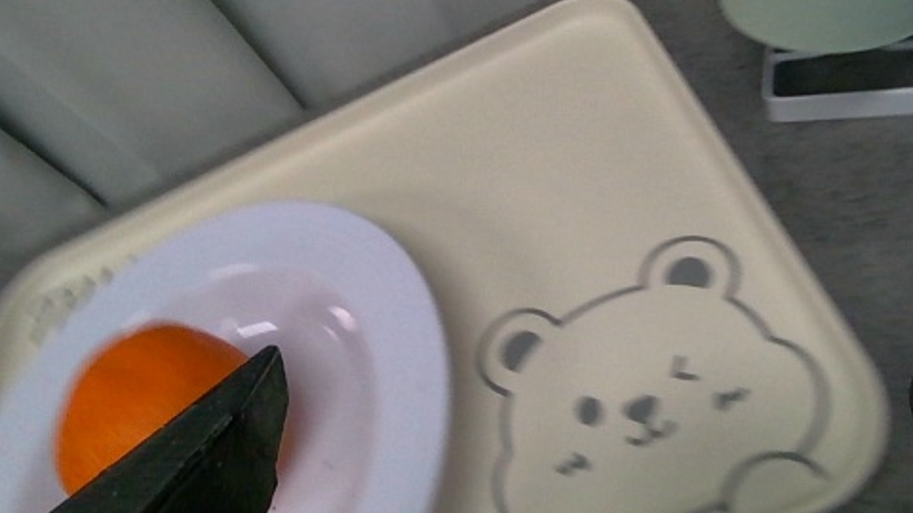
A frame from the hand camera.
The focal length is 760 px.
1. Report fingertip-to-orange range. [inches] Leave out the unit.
8.9
